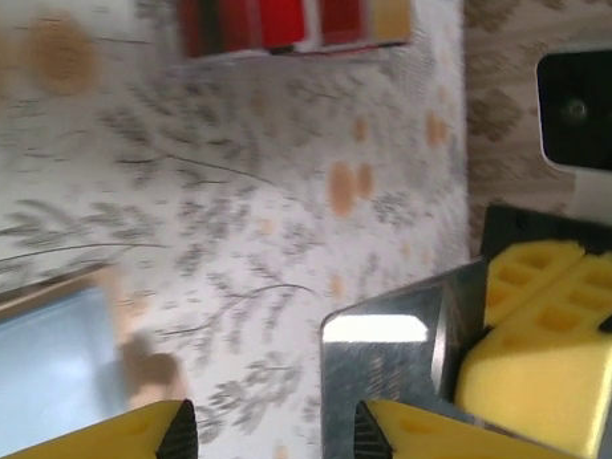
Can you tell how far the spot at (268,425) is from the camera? 287 mm
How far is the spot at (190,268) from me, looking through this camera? 233 mm
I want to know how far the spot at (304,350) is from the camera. 321 mm
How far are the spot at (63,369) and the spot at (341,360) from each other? 108 mm
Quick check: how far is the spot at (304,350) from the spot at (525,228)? 168 mm
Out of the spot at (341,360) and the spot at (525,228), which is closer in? the spot at (341,360)
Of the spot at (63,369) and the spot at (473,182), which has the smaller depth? the spot at (63,369)
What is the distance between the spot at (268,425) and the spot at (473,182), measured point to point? 525 mm
